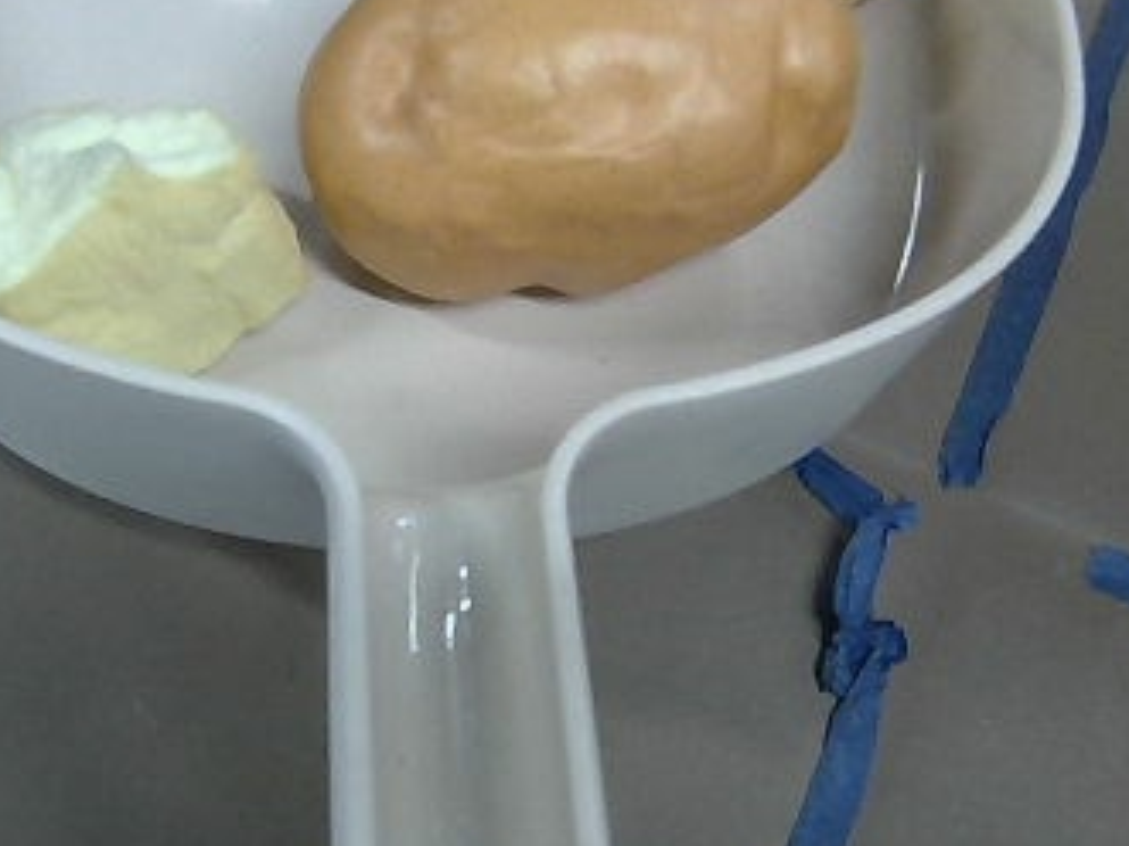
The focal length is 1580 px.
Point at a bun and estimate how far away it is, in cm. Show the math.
Position in the image: (588, 76)
Opposite edges: (303, 103), (858, 72)
Size in the image = √((858 - 303)² + (103 - 72)²) = 556 px
True size ≈ 8.2 cm
Depth = focal length × true size / size in the image = 1580 × 8.2 / 556 = 23.3 cm
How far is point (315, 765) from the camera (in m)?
0.299
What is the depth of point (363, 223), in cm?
23.8
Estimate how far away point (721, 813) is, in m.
0.297
